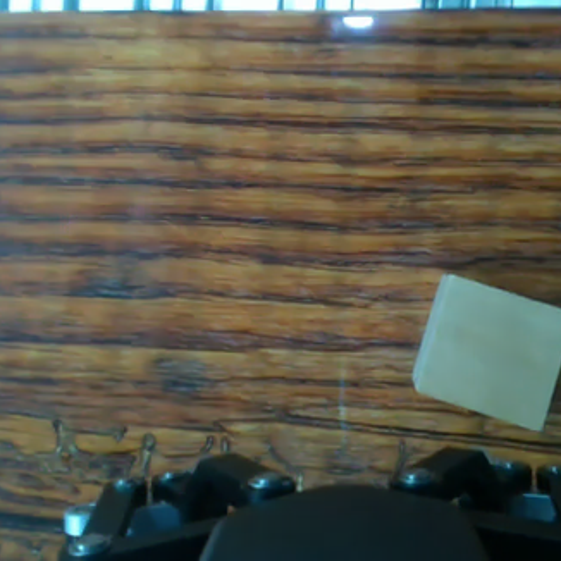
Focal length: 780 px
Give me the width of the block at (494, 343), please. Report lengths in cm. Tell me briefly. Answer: I'd say 6.4cm.
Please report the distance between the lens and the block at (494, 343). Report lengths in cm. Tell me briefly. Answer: I'd say 36.4cm.
